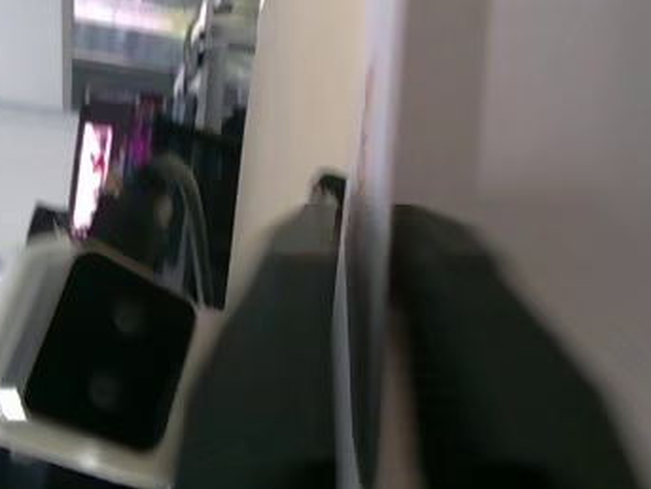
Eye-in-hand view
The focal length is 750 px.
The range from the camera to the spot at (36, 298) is 7 inches.
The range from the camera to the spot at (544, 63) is 5 inches.
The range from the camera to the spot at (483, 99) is 5 inches.
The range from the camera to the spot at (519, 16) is 5 inches.
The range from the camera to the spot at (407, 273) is 3 inches.
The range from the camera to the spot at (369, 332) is 3 inches.
